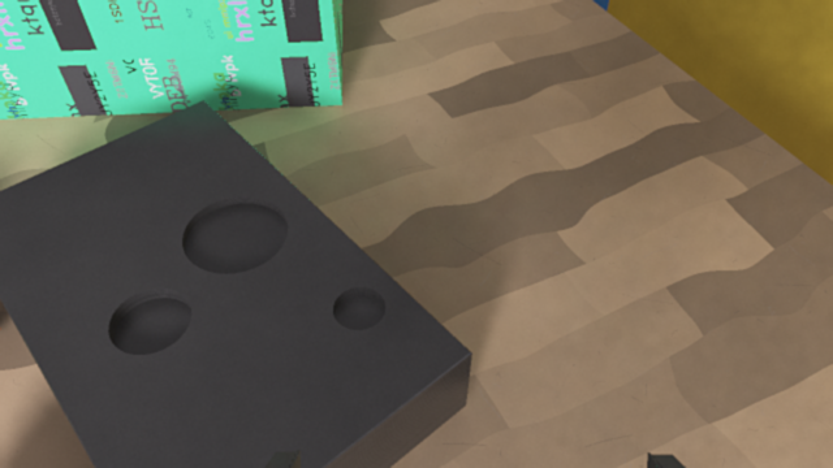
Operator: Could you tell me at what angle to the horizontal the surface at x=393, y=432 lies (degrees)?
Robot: 90 deg
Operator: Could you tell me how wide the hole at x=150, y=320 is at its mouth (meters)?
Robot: 0.028 m
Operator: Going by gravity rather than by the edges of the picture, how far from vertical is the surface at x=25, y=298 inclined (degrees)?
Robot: 90 deg
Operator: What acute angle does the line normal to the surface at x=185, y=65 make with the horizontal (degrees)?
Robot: 0 deg
